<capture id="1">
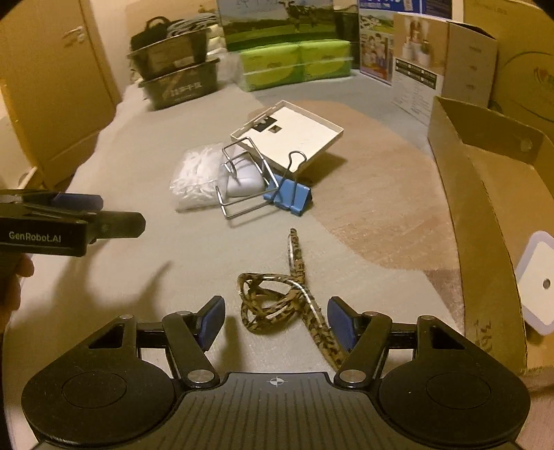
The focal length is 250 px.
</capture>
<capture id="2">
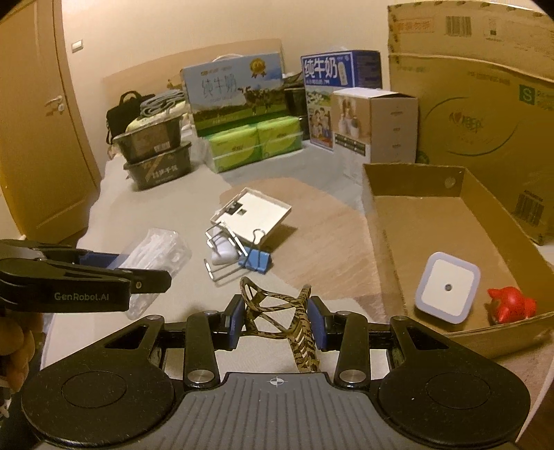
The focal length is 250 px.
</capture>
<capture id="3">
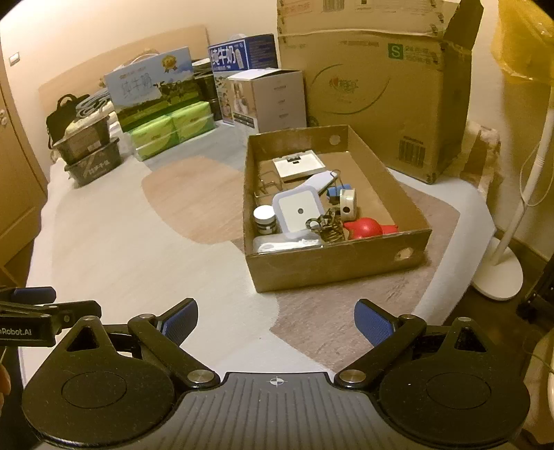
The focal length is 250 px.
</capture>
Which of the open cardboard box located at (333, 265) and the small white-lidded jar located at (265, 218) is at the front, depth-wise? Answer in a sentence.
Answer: For the open cardboard box located at (333, 265) versus the small white-lidded jar located at (265, 218), closer to the camera is the open cardboard box.
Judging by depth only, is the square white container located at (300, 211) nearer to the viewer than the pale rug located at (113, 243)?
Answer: yes
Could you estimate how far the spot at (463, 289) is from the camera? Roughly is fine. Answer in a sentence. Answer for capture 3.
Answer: Along the camera's viewing axis, the spot at (463, 289) is 312 millimetres out.
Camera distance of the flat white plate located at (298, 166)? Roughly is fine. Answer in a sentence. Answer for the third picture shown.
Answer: The flat white plate located at (298, 166) is at a depth of 495 millimetres.
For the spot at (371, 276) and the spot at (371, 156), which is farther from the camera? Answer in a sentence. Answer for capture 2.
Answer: Seen from the camera, of the spot at (371, 276) and the spot at (371, 156) the further one is the spot at (371, 156).
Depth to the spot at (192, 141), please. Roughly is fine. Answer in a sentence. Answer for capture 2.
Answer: Along the camera's viewing axis, the spot at (192, 141) is 728 millimetres out.
